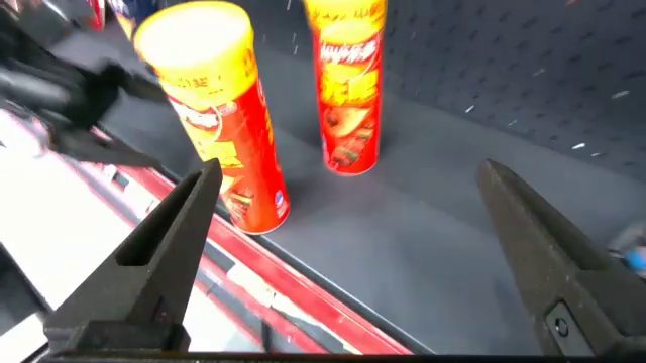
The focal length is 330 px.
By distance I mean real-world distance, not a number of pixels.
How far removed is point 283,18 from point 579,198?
1.538 ft

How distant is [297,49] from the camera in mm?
548

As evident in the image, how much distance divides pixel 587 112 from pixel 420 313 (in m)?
0.280

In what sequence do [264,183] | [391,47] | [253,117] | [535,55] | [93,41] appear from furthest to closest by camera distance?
[93,41] > [391,47] > [535,55] > [264,183] > [253,117]

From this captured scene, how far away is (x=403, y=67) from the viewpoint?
0.446 m

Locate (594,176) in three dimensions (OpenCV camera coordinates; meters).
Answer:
(0.306, -0.008, 0.368)

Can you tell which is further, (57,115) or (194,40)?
(57,115)

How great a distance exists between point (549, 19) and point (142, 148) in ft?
1.604

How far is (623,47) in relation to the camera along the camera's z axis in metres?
0.297

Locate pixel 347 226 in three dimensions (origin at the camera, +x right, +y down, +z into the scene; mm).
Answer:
(29, 44, 344)

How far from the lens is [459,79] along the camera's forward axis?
16.14 inches

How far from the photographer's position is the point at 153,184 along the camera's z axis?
42.1 centimetres

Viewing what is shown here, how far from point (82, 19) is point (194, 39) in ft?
2.310

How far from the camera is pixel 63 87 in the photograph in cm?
29.5

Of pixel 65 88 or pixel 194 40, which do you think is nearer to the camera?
pixel 194 40

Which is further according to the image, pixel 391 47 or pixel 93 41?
pixel 93 41

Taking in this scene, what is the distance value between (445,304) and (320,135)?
0.250 m

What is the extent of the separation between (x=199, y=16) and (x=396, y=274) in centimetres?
25.8

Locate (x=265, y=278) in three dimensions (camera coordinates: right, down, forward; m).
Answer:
(-0.056, 0.099, 0.346)

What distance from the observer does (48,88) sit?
291mm

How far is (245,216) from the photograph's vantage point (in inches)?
12.04

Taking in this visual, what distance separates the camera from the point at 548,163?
15.11 inches

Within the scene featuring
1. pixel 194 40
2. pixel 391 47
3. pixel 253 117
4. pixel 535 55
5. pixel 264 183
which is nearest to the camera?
pixel 194 40
